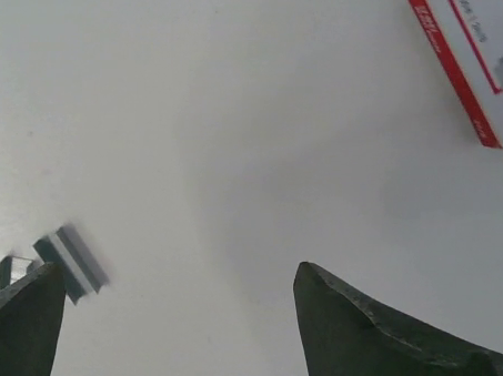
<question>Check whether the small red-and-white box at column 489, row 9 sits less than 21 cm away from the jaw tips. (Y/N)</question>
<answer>Y.</answer>
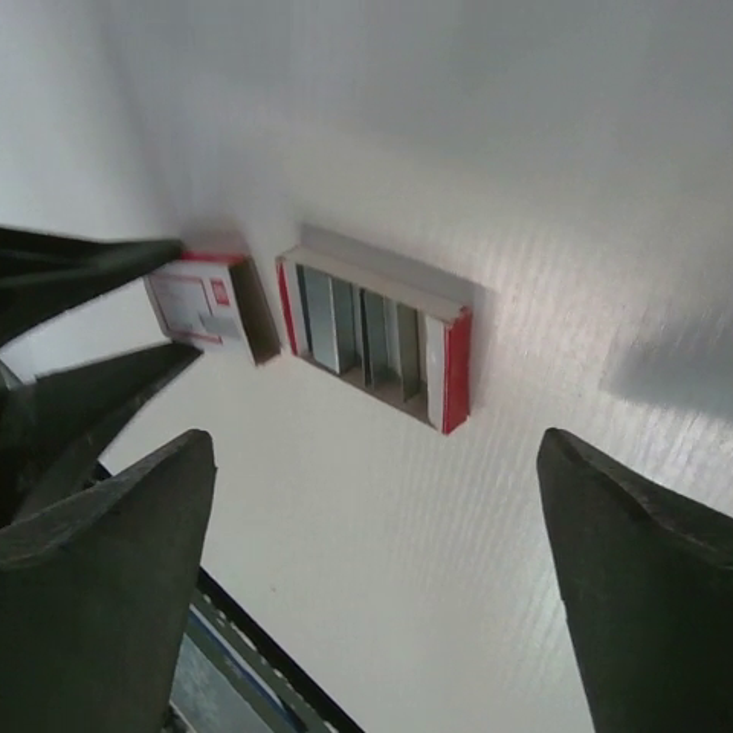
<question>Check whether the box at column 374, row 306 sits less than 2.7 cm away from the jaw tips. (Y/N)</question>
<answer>N.</answer>
